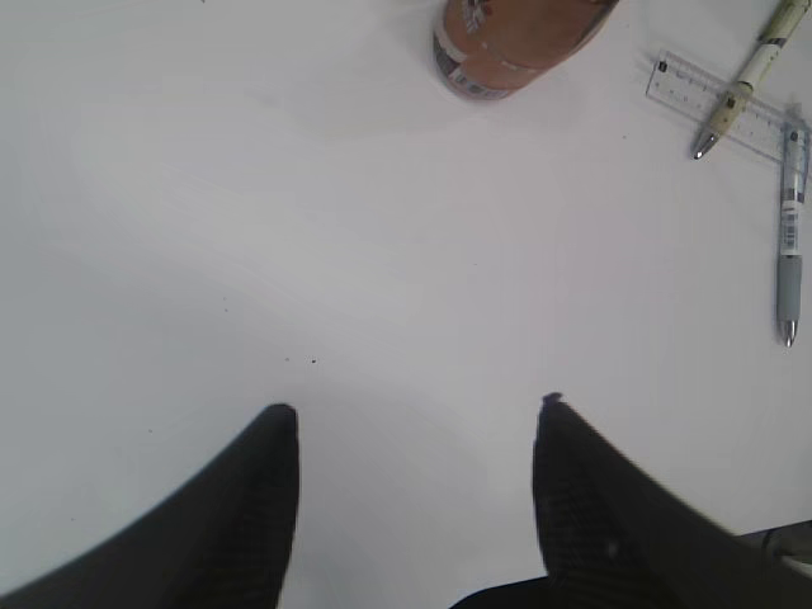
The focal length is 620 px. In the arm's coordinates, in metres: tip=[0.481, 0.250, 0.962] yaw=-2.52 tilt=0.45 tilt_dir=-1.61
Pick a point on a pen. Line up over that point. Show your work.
Pen: pixel (789, 229)
Spot straight below the gripper: (301, 341)
Error right in the image ~ 0.291 m
Error up in the image ~ 0.061 m
Image right, in the arm's axes = (cos(yaw), sin(yaw)) = (cos(-2.52), sin(-2.52)) = (-0.813, -0.582)
Image up, in the arm's axes = (-sin(yaw), cos(yaw)) = (0.582, -0.813)
Move = error right * image right + error up * image up = 0.291 * (-0.813, -0.582) + 0.061 * (0.582, -0.813) = (-0.201, -0.219) m
New position = tip + move = (0.481, 0.250) + (-0.201, -0.219) = (0.280, 0.031) m
Length of the move = sqrt((-0.201)**2 + (-0.219)**2) = 0.297 m
Lined up already (within 0.02 m)? 0.297 >= 0.02, so no
